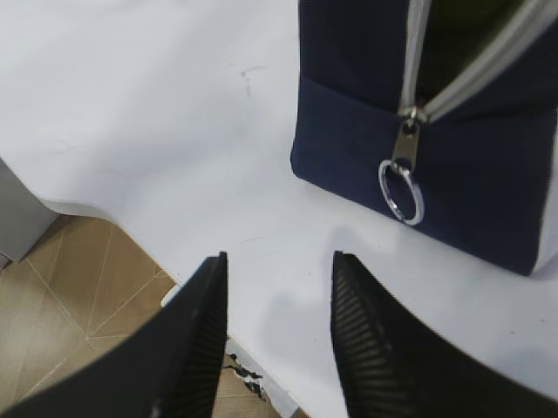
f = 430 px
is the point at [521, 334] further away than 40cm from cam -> no
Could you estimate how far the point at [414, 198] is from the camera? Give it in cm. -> Roughly 18.3cm from the viewpoint.
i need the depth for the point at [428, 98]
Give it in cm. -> About 15.1cm from the camera.
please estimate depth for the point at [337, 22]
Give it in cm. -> The point at [337, 22] sits about 14.5cm away.
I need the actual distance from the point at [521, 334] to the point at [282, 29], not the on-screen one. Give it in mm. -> Roughly 290mm.
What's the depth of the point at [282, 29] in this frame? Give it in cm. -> Maybe 37.0cm.
